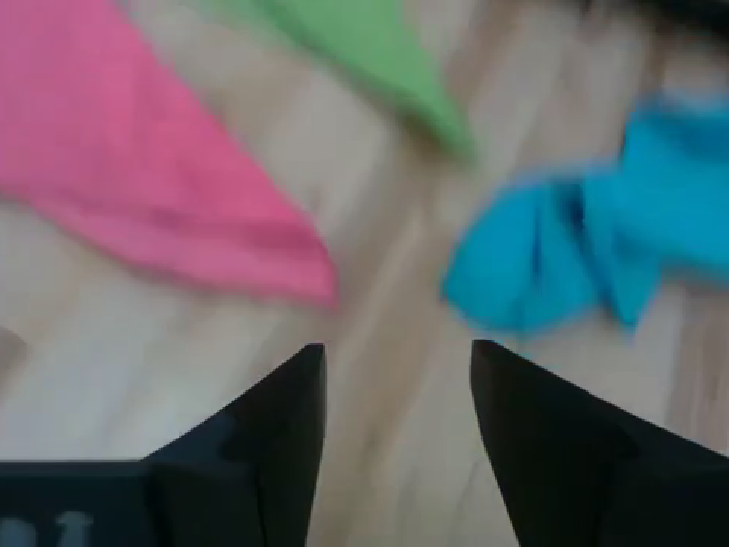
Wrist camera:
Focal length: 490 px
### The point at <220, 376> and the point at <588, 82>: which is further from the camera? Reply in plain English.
Of the point at <220, 376> and the point at <588, 82>, the one sitting further away is the point at <588, 82>.

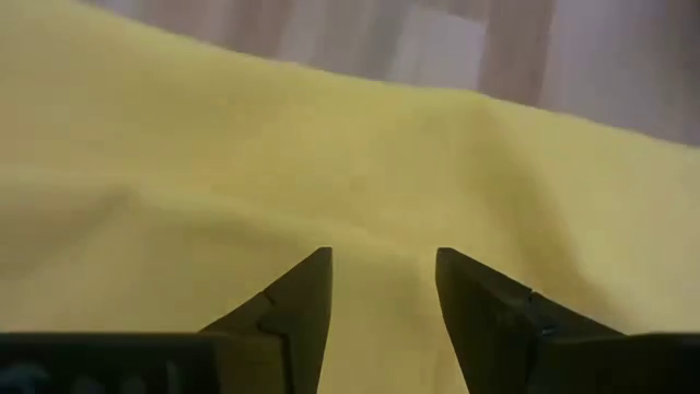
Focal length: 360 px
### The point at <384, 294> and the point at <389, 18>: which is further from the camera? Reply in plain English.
Of the point at <384, 294> and the point at <389, 18>, the one sitting further away is the point at <389, 18>.

